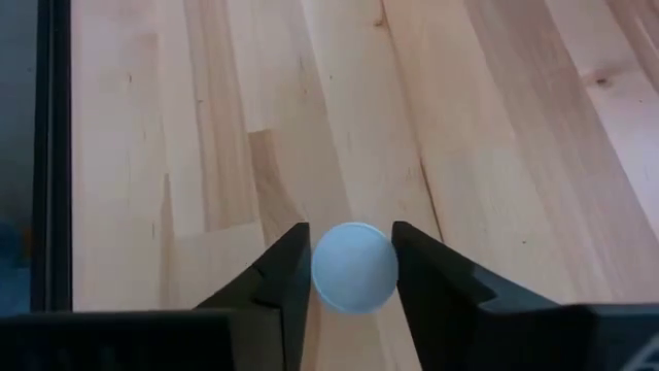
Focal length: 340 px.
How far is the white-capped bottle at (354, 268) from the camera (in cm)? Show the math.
Actual span ~ 2.7 cm
Edge pixels: (354, 223), (354, 313)
Apparent span = 313 - 223 = 90 px
Distance = focal length * actual span / apparent span = 340 * 2.7 / 90 = 10.2 cm
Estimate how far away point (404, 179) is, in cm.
16.9
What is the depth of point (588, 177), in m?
0.161
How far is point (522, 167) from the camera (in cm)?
16.5
